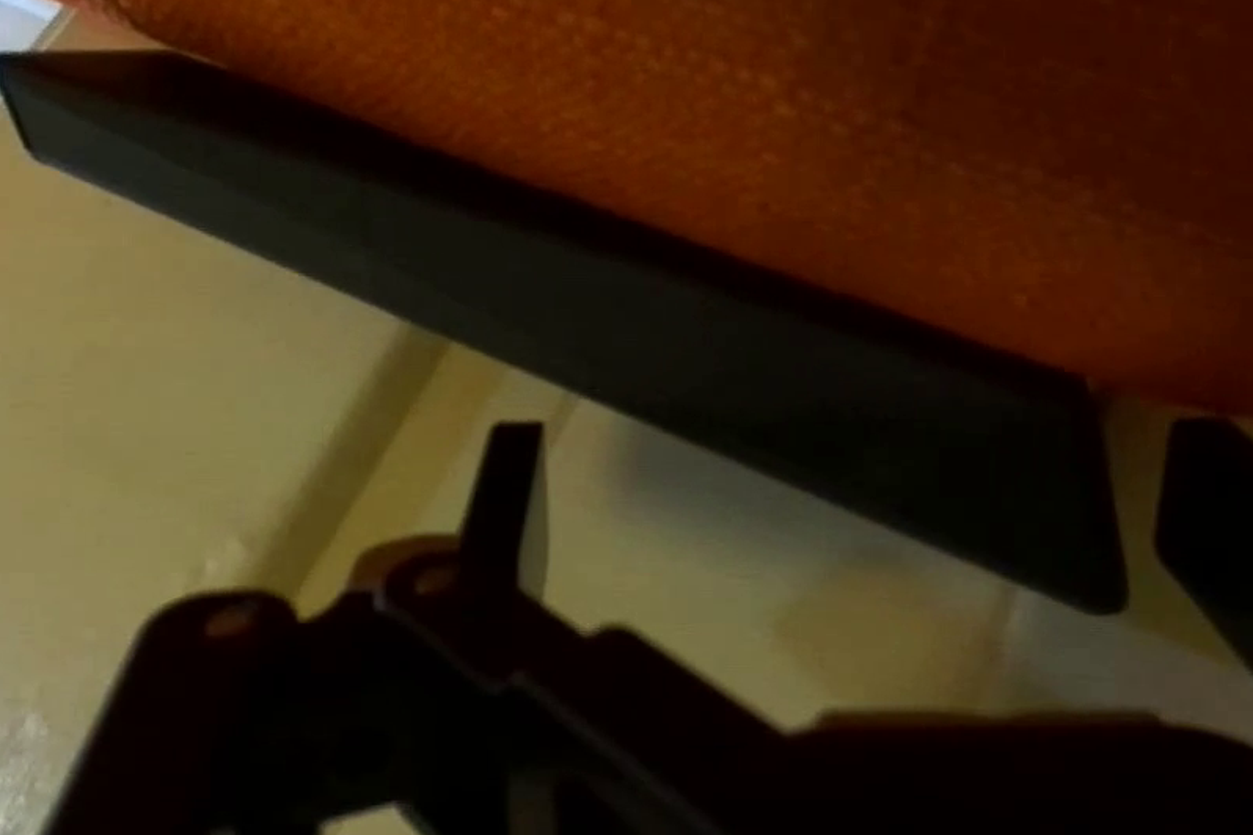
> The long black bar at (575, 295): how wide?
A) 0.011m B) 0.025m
B
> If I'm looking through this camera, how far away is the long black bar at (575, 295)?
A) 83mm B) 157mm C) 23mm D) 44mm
B
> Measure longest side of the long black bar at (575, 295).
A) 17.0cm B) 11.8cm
A
